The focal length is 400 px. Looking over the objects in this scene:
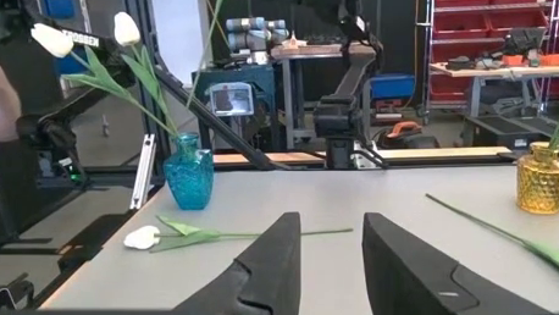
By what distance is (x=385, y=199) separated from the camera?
2.172ft

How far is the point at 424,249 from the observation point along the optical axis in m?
0.080

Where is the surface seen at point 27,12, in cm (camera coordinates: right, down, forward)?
(-42.9, -24.7, 68.5)

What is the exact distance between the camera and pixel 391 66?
3.861 meters

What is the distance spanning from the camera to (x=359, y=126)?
2.503 ft

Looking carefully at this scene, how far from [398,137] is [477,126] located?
0.763 m

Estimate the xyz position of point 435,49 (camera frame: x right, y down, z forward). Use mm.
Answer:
(1502, -1040, 3703)

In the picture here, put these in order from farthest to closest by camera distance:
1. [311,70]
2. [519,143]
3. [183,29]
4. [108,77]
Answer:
[183,29], [311,70], [519,143], [108,77]

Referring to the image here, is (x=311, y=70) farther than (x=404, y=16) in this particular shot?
No

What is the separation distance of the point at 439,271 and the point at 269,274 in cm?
3.1

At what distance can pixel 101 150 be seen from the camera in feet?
11.660

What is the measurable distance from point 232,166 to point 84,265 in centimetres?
36.9

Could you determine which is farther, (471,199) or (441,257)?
(471,199)

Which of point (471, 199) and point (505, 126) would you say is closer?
point (471, 199)

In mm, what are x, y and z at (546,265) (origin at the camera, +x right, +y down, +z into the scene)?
(321, 130, 452)

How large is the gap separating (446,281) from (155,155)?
2.528ft

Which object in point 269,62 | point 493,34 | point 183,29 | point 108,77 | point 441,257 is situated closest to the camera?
point 441,257

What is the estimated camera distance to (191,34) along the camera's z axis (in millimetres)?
4460

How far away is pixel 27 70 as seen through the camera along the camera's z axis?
8.463 feet

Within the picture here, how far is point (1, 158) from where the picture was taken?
2357 mm

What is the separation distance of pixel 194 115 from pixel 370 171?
36.5 centimetres

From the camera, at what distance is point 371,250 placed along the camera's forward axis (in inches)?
3.66

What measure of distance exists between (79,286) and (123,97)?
27.4 cm
